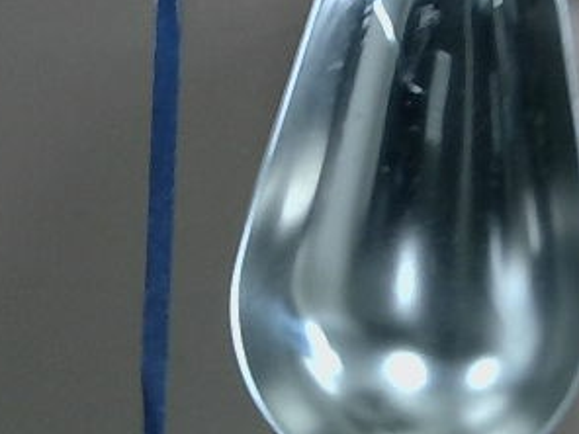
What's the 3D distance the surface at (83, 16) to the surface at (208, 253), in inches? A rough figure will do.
4 inches
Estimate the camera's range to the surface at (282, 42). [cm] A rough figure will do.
29 centimeters
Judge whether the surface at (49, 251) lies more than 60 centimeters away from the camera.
no
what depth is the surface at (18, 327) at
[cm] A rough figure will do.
34 centimeters
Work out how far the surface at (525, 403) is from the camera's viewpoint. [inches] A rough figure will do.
10 inches
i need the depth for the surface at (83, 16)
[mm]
316 millimeters
